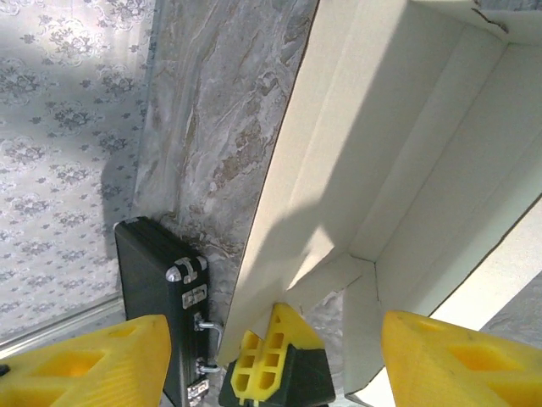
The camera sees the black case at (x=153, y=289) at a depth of fifty-one centimetres.
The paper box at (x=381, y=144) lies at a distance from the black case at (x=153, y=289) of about forty-three centimetres.
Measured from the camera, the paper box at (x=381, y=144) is twenty-one centimetres away.
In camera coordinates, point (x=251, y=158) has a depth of thirty-eight centimetres.
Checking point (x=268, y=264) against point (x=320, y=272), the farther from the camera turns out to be point (x=320, y=272).
